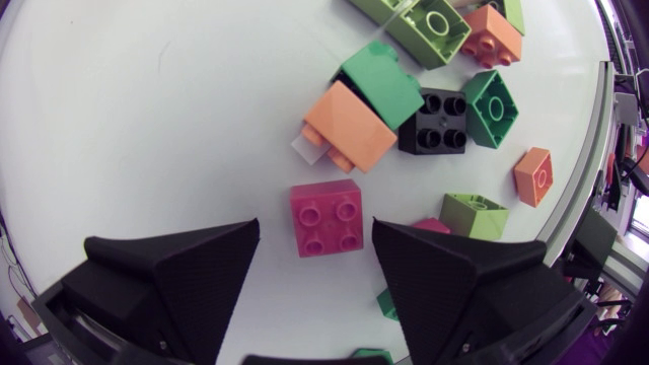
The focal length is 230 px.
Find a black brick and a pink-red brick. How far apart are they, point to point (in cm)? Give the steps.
Black brick: pixel (436, 122), depth ≈ 9.7 cm
Pink-red brick: pixel (327, 215), depth ≈ 10.0 cm
Difference across the image ≈ 6.8 cm
Depth difference = 10.0 - 9.7 = 0.3 cm
Distance = √(difference across the image² + depth difference²) = √(6.8² + 0.3²) = 6.8 cm
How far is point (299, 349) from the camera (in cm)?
14.5
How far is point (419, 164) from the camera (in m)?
0.119
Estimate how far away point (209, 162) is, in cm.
11.2
